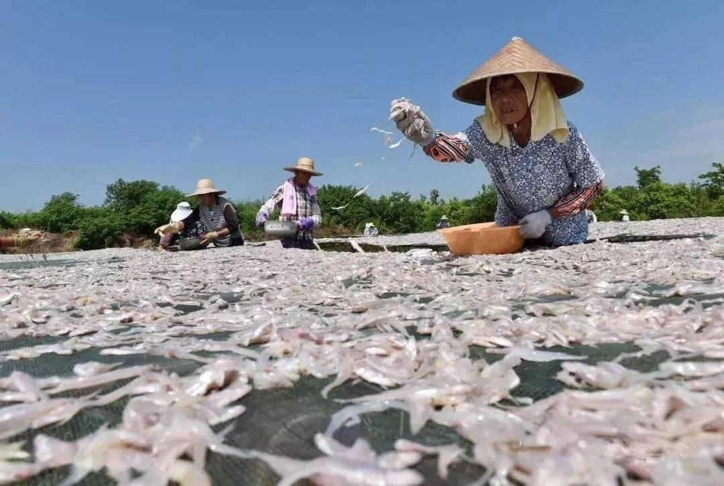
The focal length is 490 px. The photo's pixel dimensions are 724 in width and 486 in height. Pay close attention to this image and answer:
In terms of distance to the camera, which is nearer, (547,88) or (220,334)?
(220,334)

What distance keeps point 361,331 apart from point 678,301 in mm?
1338

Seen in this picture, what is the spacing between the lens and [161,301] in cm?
259

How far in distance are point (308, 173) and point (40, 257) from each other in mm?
7654

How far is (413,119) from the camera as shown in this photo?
3.65 meters

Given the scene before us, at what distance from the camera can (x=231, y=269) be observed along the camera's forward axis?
4473 millimetres

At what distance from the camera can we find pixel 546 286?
231cm

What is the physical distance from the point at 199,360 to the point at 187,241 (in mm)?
7356

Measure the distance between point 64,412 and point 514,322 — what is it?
4.20 feet

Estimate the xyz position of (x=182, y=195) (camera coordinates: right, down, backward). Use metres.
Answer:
(-7.71, -2.04, -21.02)

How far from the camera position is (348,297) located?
250 cm

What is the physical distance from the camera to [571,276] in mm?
2764

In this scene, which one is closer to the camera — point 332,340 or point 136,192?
point 332,340

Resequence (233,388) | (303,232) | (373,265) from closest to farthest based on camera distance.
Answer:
(233,388) < (373,265) < (303,232)

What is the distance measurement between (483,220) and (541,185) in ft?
58.1

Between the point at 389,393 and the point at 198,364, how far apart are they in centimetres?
61

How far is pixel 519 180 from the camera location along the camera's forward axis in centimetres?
428

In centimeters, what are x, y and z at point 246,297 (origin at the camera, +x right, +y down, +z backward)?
(-64, 30, -271)

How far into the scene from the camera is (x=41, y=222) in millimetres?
20156

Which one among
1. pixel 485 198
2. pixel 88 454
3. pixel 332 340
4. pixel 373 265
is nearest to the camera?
pixel 88 454

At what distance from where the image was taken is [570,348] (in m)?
1.39

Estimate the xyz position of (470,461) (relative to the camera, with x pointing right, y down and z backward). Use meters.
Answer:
(0.18, 0.36, -0.82)

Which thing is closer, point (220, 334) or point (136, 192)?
point (220, 334)
